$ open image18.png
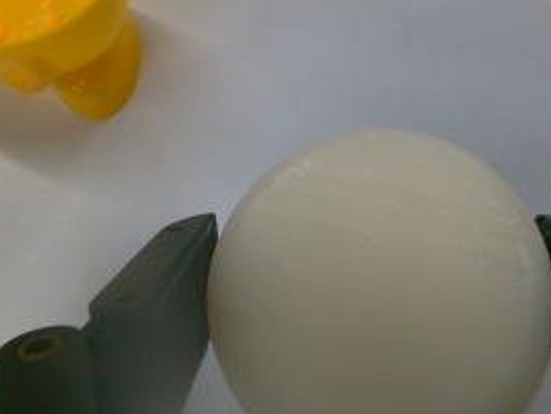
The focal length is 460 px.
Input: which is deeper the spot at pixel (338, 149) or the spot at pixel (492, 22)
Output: Checking the spot at pixel (338, 149) against the spot at pixel (492, 22), the farther from the camera turns out to be the spot at pixel (492, 22).
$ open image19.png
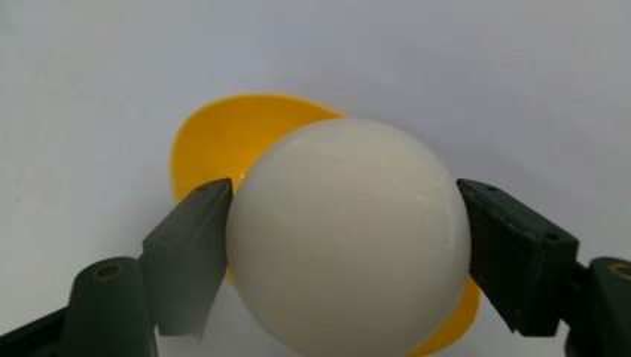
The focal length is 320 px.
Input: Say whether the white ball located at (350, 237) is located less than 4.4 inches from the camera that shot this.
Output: yes
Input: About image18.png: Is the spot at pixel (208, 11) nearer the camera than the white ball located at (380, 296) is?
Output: no
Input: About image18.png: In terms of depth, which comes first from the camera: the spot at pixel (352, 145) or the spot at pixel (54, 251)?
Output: Of the spot at pixel (352, 145) and the spot at pixel (54, 251), the shallower in depth is the spot at pixel (352, 145).
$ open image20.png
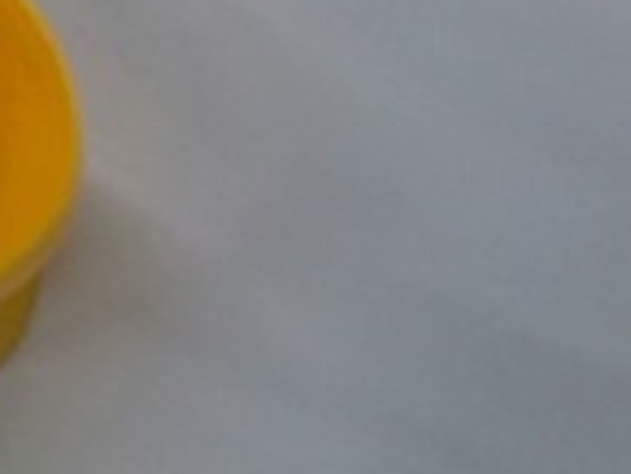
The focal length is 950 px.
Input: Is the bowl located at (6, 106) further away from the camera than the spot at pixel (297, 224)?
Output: no
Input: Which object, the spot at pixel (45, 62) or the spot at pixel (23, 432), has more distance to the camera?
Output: Out of the spot at pixel (45, 62) and the spot at pixel (23, 432), the one further from the camera is the spot at pixel (23, 432).
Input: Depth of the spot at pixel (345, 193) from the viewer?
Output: The depth of the spot at pixel (345, 193) is 7.3 inches.
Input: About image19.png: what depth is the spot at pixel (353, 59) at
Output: The spot at pixel (353, 59) appears at a camera distance of 7.7 inches.
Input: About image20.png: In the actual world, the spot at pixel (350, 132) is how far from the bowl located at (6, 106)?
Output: The bowl located at (6, 106) lies at a distance from the spot at pixel (350, 132) of about 2.8 inches.
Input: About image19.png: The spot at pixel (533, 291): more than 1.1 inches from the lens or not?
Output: yes
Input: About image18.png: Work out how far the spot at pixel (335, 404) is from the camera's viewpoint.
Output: The depth of the spot at pixel (335, 404) is 3.0 inches.
